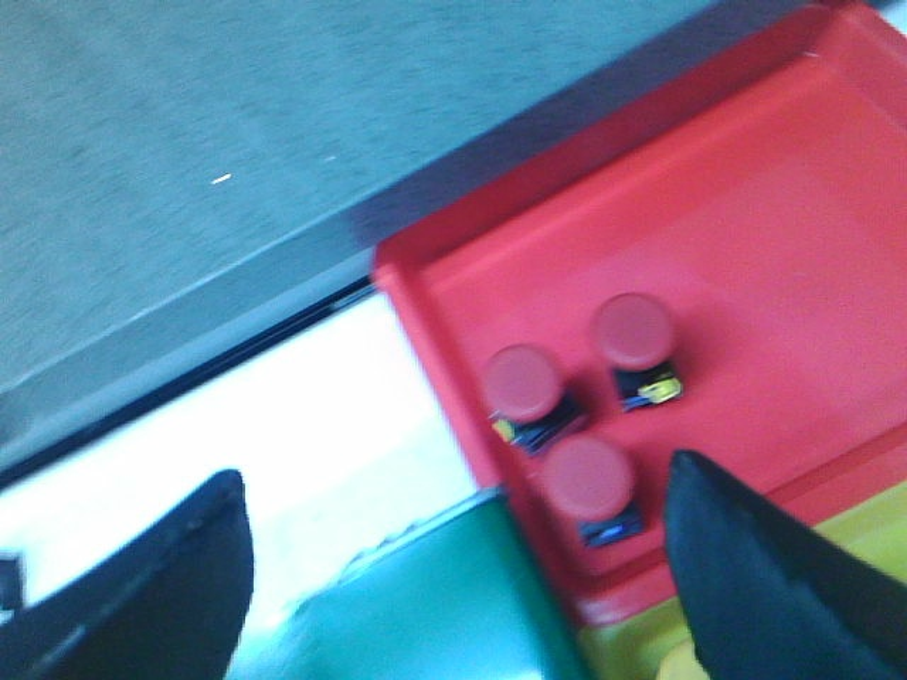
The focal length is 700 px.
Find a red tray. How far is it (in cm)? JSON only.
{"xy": [757, 216], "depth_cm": 39.8}
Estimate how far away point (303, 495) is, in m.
0.408
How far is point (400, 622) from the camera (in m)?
0.295
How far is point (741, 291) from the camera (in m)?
0.383
